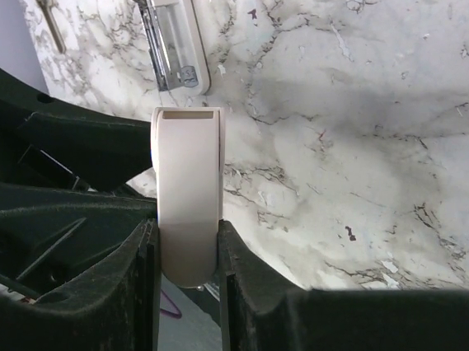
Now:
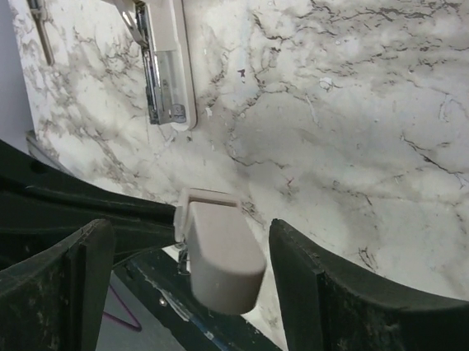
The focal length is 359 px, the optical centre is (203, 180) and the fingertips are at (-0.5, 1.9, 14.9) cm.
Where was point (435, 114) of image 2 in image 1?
out of view
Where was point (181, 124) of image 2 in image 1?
[193, 88]
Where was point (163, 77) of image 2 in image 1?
[168, 38]
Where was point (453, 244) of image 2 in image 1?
out of view
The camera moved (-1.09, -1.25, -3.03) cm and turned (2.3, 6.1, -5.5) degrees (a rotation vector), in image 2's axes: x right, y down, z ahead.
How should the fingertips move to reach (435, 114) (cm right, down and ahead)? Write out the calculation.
In image 1: out of view, so can't triangulate
Depth by eye ≈ 15.7 cm
Right of the camera ≈ 10.3 cm
Down from the camera ≈ -2.9 cm
Offset = (right, down, depth) - fingertips = (10.3, -2.9, 15.7) - (-0.5, 1.9, 14.9) = (10.8, -4.8, 0.8) cm
If I closed now, would that point be between the fingertips? no
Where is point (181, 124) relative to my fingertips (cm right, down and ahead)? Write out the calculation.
In image 1: (193, 88)
Lens distortion: small
Corrected for the turn = (193, 88) rotated by (-2.3, -6.1, 5.5) degrees = (163, 100)
Disparity in y = 100 - 124 = -24 px
Pixels from centre = 100 - 180 = -80 px
Depth = (focal length * move down - pixels from centre * move ahead) / disparity = (359 * (-1.25) - (-80) * (-3.03)) / (-24) = (-448.75 - 242.4) / (-24) = -691.15 / (-24) = 28.8 cm
Right of the camera = (x - centre x) * depth / focal length = (181 - 203) * 28.8 / 359 = -1.8 cm
Down from the camera = (y - centre y) * depth / focal length = (124 - 180) * 28.8 / 359 = -4.5 cm
Offset = (right, down, depth) - fingertips = (-1.8, -4.5, 28.8) - (-0.5, 1.9, 14.9) = (-1.3, -6.4, 13.9) cm
If I closed now, would that point be between the fingertips? no
